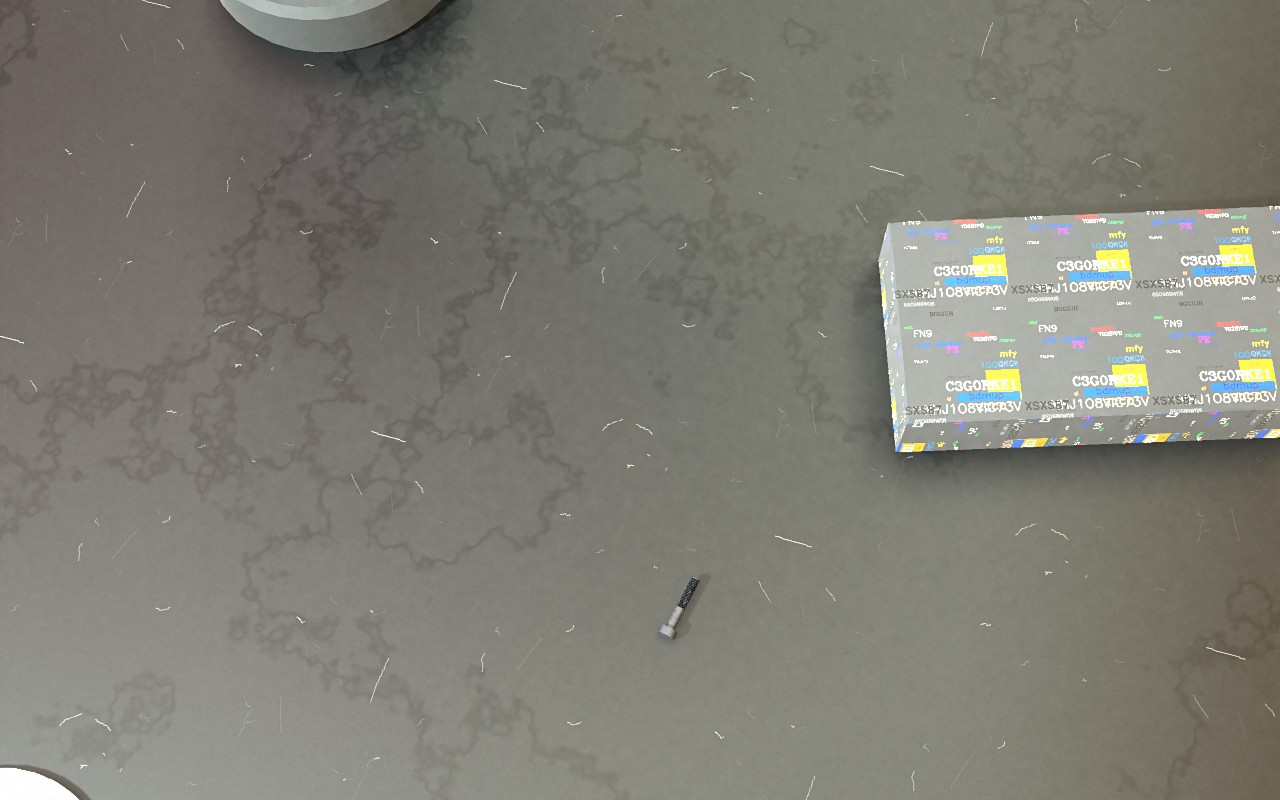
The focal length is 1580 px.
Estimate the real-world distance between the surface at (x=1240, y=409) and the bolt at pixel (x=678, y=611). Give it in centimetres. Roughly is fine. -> 24
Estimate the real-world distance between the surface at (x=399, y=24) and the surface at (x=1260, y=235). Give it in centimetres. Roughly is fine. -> 40
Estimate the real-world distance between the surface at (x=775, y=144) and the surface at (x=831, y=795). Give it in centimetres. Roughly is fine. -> 29
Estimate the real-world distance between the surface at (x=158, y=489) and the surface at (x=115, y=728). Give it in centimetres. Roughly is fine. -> 10
